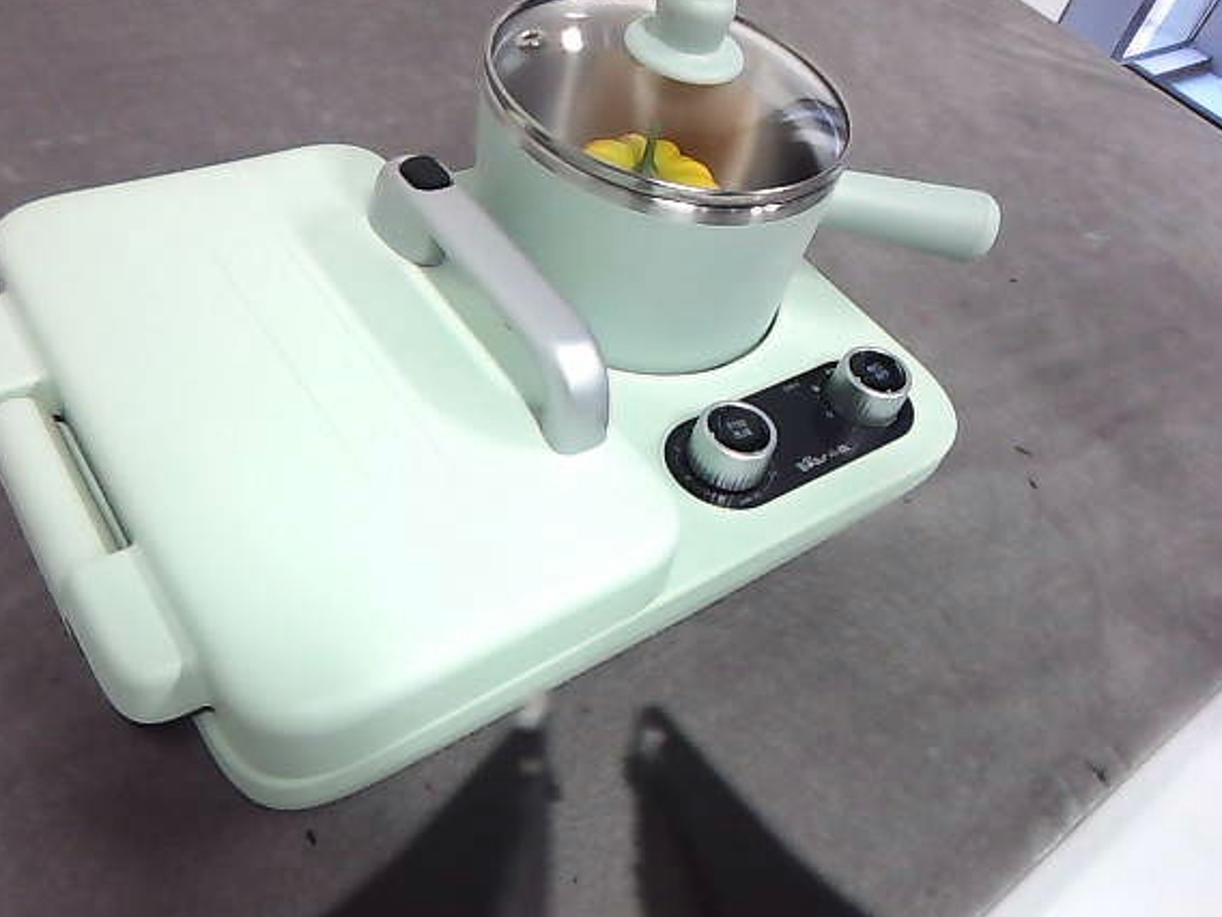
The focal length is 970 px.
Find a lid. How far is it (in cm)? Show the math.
Pixel: (655, 97)
Opposite edges: (493, 105), (844, 105)
Apparent size = 844 - 493 = 351 px
Actual size ≈ 14.9 cm
Depth = focal length * actual size / apparent size = 970 * 14.9 / 351 = 41.2 cm
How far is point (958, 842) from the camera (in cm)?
37.9
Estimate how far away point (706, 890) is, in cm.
7.9
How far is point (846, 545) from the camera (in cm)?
46.4
